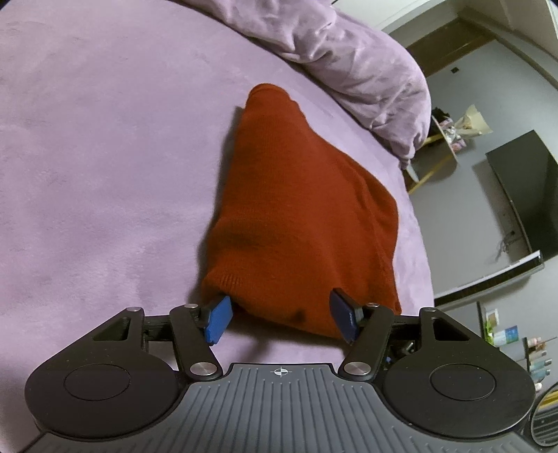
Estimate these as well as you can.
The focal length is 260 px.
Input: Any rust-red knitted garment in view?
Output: Yes
